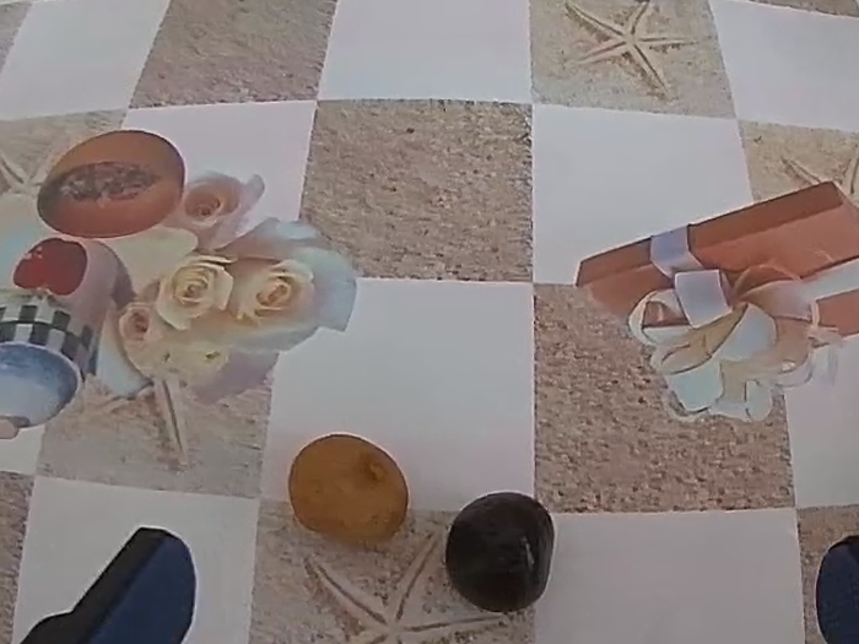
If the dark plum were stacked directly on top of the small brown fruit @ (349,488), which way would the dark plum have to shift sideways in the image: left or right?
Left
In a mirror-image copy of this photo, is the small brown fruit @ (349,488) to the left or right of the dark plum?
Right
